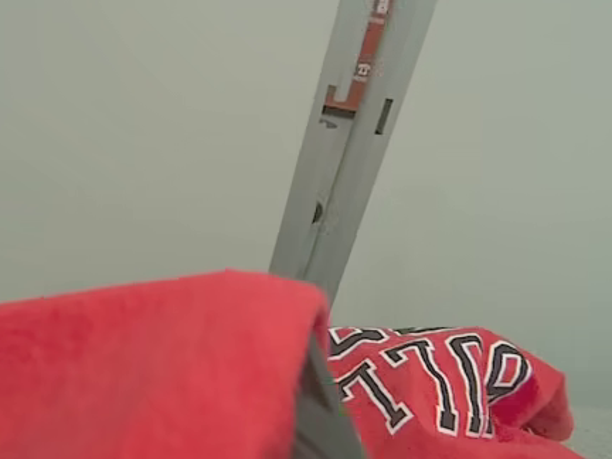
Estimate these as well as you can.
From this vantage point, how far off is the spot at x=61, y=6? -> I'd estimate 22 inches.
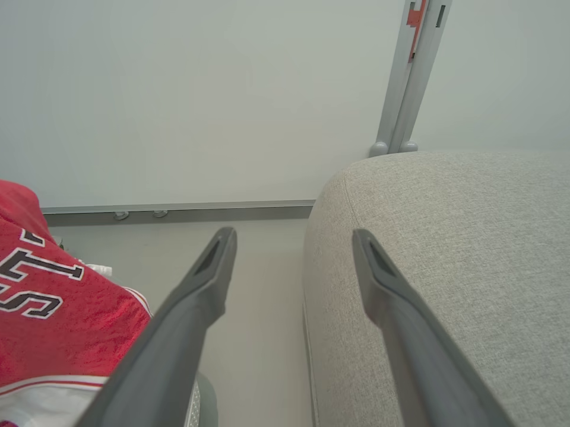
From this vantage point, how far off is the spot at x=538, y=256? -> I'd estimate 9 inches.
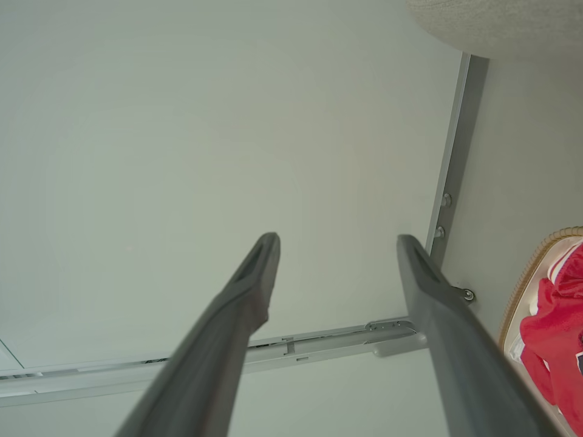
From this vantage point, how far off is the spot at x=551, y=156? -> I'd estimate 18 inches.
